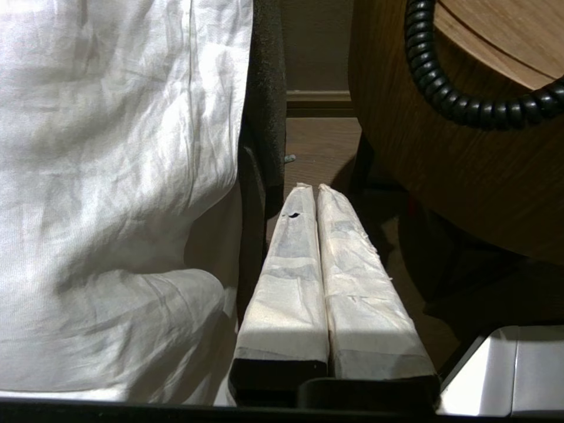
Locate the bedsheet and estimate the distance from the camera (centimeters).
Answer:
[61,194], 15.9 centimeters

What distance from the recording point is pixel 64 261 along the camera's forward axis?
5.99 inches

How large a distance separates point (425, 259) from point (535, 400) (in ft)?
1.13

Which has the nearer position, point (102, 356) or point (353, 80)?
point (102, 356)

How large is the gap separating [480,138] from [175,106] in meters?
0.18

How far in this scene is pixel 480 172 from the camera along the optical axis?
25.6cm

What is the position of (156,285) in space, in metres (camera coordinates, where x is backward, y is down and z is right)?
(-0.206, 0.040, -0.067)

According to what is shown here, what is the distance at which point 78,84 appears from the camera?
17.1 centimetres

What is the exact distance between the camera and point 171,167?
205 mm

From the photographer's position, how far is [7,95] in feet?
0.48

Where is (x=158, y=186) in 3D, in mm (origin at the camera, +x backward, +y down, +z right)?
(-195, -13, -63)

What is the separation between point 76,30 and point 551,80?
23.1 cm

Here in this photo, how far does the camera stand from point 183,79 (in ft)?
0.76

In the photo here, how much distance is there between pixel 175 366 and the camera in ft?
0.73

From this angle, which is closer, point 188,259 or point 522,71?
point 522,71

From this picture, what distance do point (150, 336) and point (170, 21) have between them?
17.8cm

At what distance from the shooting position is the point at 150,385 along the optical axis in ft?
0.65

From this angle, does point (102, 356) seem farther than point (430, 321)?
No
